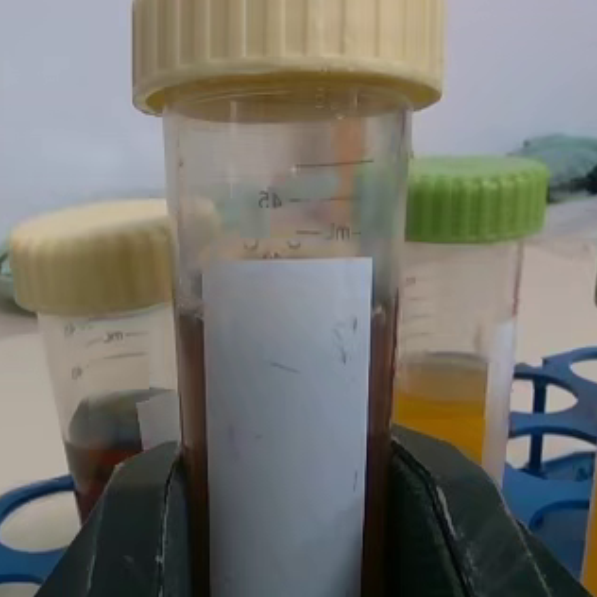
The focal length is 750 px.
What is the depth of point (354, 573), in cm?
8.1
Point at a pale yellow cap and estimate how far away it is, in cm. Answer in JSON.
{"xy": [278, 6], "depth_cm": 6.5}
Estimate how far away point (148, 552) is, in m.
0.070
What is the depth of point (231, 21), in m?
0.066
